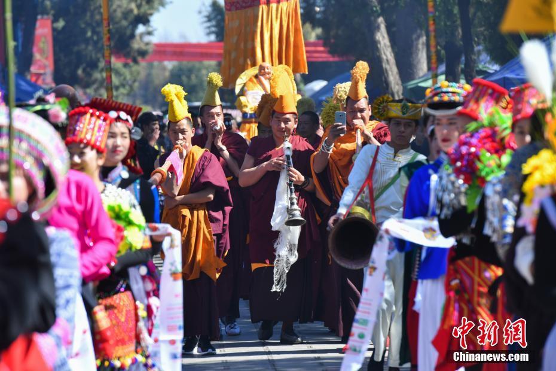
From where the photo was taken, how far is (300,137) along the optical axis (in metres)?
17.9

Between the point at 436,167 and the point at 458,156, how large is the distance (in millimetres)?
1106

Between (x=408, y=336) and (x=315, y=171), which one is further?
(x=315, y=171)

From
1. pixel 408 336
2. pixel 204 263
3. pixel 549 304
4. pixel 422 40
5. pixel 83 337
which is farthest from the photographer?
pixel 422 40

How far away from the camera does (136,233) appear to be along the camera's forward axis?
10.6m

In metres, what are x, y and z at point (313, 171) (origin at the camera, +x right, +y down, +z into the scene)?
(0.32, -0.13, 17.25)

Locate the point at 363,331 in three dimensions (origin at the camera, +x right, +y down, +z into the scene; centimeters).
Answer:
(47, 79, 1046)

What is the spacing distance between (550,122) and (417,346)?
427 cm

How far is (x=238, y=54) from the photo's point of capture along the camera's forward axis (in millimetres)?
29232

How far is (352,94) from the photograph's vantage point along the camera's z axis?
1683 centimetres

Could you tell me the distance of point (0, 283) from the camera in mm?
6613

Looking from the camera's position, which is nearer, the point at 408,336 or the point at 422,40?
the point at 408,336

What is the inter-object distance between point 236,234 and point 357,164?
16.7ft

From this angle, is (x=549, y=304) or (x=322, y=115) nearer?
(x=549, y=304)

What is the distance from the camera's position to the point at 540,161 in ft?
24.2

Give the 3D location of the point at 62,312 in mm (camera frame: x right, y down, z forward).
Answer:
(-899, 530, 8048)

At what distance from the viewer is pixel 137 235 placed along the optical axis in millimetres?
10656

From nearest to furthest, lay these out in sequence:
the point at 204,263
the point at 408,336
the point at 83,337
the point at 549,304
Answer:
1. the point at 549,304
2. the point at 83,337
3. the point at 408,336
4. the point at 204,263

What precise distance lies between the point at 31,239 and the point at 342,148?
9929 mm

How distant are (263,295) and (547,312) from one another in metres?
10.2

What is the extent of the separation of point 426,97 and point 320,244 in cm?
626

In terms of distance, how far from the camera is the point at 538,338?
7853mm

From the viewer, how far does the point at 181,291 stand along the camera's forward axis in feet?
37.2
